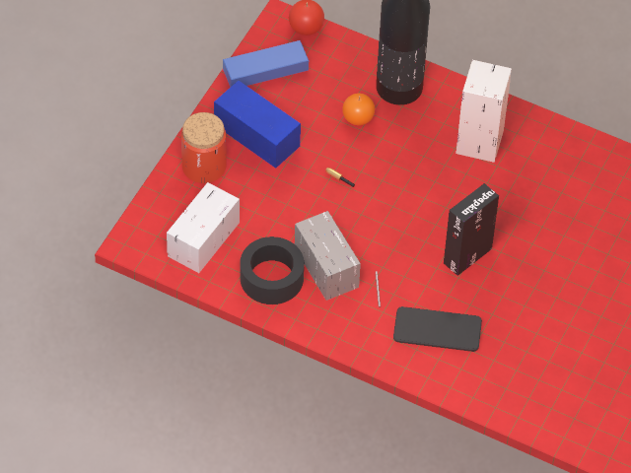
Depth of the point at column 289, row 145 from the viewer?
~4.80 m
Is it the point at column 303, row 49 or the point at column 557, row 13 that's farther from the camera?
The point at column 557, row 13
What's the camera depth reading for the box at column 470, row 229?
~4.59 m
please estimate depth for the point at column 461, row 148
~4.82 m
